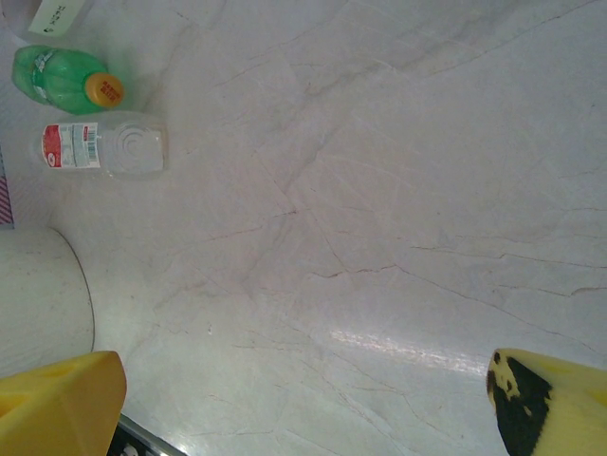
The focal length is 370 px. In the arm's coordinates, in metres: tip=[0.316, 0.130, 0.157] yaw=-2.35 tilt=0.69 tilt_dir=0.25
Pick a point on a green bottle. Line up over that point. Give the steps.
Green bottle: pixel (66, 80)
Where the gripper would land: (452, 262)
Offset right in the image ≈ -0.338 m
Offset up in the image ≈ 0.146 m
Image right, in the arm's axes = (cos(yaw), sin(yaw)) = (cos(-2.35), sin(-2.35)) = (-0.703, -0.711)
Image up, in the arm's axes = (-sin(yaw), cos(yaw)) = (0.711, -0.703)
Move = offset right · image right + offset up · image up = -0.338 · (-0.703, -0.711) + 0.146 · (0.711, -0.703) = (0.341, 0.138) m
New position = tip + move = (0.316, 0.130) + (0.341, 0.138) = (0.657, 0.268) m
Distance to move = √(0.341² + 0.138²) = 0.368 m
Lined up before the move (within 0.02 m)? 0.368 ≥ 0.02, so no
